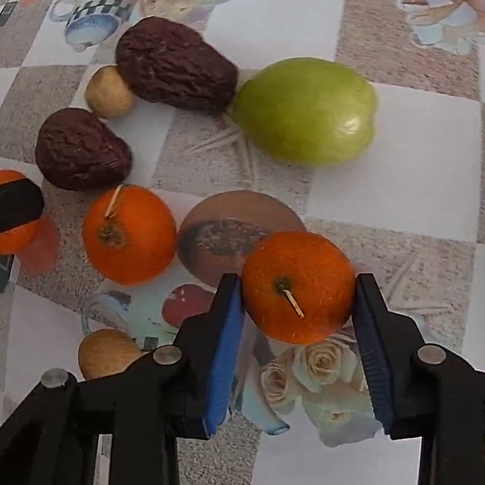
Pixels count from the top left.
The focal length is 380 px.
**Question:** right or left: where does the green fruit at pixel (307, 110) have to go to get to the small tan fruit at pixel (109, 96)?
**Answer:** left

**Question:** Moving the dark wrinkled fruit at pixel (78, 155) horizontally to reach the green fruit at pixel (307, 110): right or left?
**Answer:** right

**Question:** Would you say the green fruit at pixel (307, 110) is narrower than 0.03 m?
**Answer:** no

